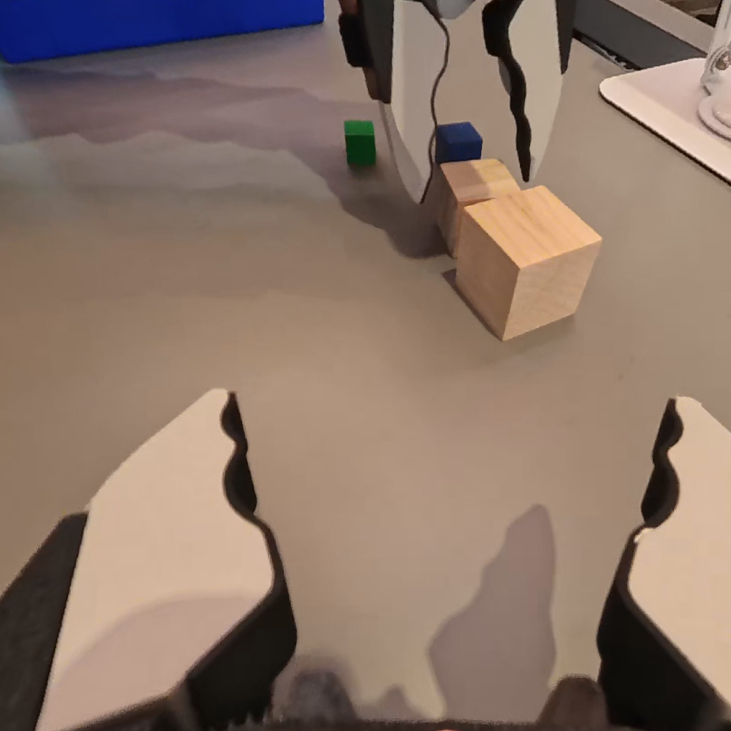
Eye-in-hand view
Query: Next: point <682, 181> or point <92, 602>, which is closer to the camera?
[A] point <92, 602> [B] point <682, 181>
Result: A
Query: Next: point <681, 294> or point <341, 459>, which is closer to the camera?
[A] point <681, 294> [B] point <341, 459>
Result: B
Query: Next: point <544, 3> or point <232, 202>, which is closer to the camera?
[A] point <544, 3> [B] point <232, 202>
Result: A
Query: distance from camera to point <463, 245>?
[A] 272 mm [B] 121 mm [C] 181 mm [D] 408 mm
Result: A
